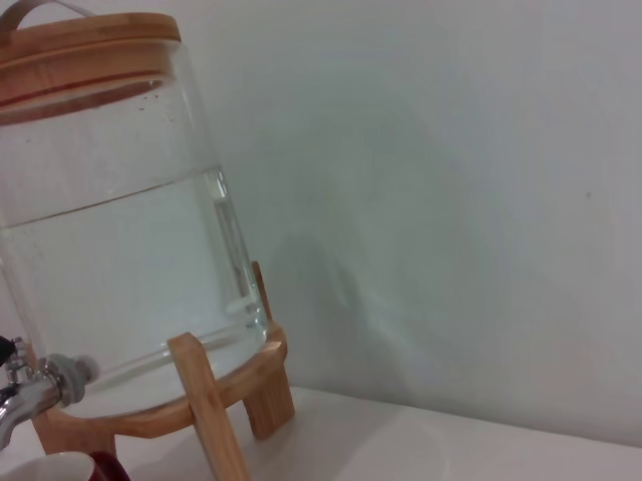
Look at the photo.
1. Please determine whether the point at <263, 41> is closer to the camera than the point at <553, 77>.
no
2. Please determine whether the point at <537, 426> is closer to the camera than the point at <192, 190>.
no
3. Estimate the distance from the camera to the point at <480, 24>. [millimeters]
364
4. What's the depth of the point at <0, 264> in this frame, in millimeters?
370
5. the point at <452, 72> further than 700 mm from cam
no
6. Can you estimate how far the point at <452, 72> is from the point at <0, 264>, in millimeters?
301
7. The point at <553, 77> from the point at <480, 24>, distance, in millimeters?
54
